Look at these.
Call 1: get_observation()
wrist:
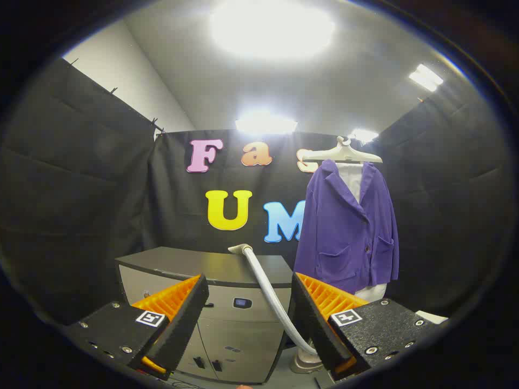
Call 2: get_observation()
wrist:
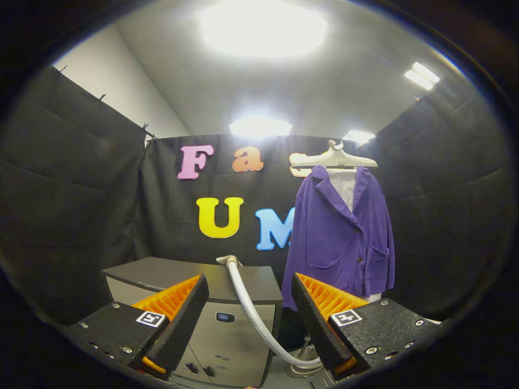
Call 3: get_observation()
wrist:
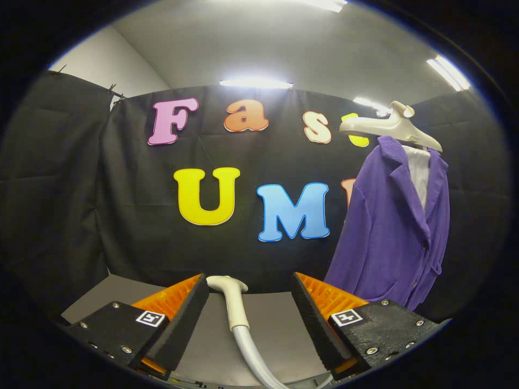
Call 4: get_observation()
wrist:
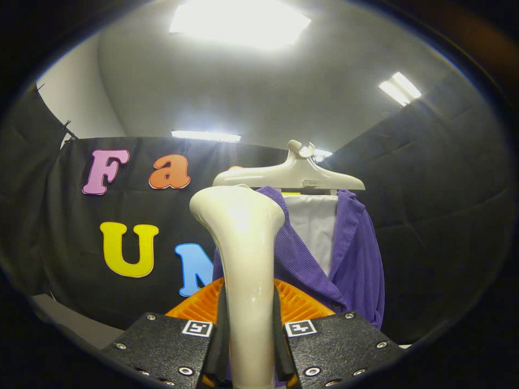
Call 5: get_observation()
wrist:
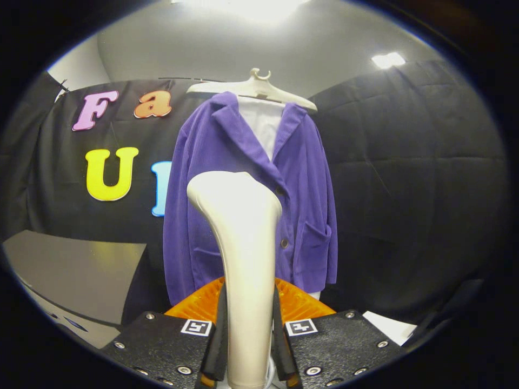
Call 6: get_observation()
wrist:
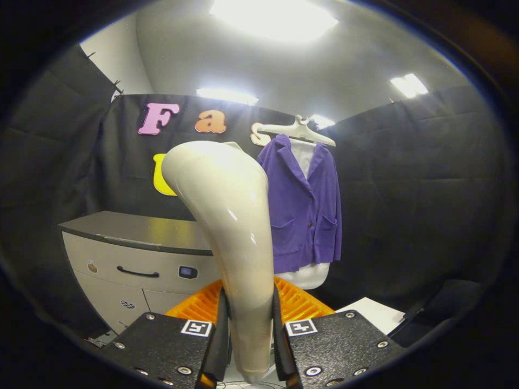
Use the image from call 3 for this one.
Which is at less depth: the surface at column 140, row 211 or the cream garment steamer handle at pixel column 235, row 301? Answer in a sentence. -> The nearer one is the cream garment steamer handle at pixel column 235, row 301.
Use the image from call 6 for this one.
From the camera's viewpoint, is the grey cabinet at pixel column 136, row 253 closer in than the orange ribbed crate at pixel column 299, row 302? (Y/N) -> N.
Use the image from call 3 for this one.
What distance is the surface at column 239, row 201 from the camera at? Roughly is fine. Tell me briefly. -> Close to 0.84 m.
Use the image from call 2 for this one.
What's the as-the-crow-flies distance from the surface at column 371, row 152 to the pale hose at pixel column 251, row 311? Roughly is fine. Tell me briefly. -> About 1.48 m apart.
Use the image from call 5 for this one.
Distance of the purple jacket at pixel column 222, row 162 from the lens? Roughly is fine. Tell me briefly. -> Estimated at 0.35 m.
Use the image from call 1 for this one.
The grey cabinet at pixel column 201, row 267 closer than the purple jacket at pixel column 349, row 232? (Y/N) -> Y.
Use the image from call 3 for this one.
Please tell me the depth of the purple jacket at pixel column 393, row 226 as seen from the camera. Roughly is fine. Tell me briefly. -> Roughly 0.28 m.
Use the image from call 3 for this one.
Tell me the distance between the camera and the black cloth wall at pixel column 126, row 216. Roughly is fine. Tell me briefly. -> That's 0.69 m.
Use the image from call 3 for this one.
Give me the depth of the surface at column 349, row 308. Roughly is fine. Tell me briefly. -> 0.07 m, roughly.
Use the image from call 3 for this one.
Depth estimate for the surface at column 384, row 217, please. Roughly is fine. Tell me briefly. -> I'd estimate 0.28 m.
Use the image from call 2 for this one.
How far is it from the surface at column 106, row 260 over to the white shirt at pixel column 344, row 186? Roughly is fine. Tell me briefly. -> My estimate is 1.26 m.
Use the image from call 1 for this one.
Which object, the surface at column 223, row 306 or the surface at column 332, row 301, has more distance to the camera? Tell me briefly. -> The more distant is the surface at column 223, row 306.
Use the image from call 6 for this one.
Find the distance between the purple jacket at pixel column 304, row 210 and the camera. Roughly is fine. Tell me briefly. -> Around 0.67 m.
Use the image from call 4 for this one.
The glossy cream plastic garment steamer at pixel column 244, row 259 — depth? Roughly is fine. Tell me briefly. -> Roughly 0.12 m.
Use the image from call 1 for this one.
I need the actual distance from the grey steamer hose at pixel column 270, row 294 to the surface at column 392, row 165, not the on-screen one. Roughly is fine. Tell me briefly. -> roughly 1.25 m
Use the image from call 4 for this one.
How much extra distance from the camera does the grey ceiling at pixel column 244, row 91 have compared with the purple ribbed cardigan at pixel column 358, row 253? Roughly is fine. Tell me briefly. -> 1.45 m, approximately.
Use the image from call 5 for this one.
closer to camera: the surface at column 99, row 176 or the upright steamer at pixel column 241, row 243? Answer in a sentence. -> The upright steamer at pixel column 241, row 243 is the nearer one.
